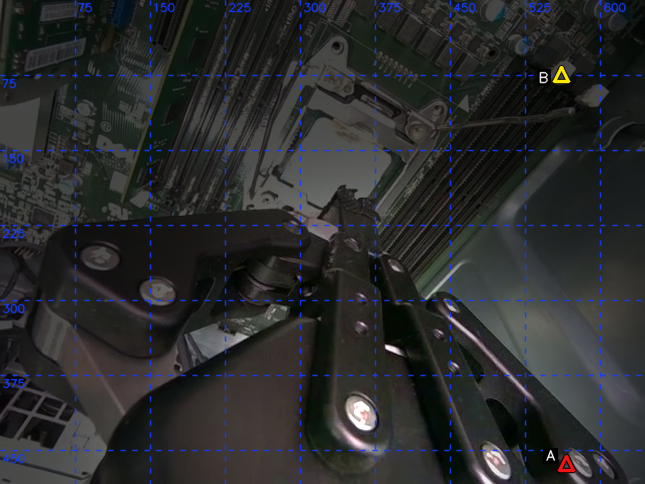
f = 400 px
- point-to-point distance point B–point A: 15.1cm
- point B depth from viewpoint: 16.4cm
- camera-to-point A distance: 7.7cm
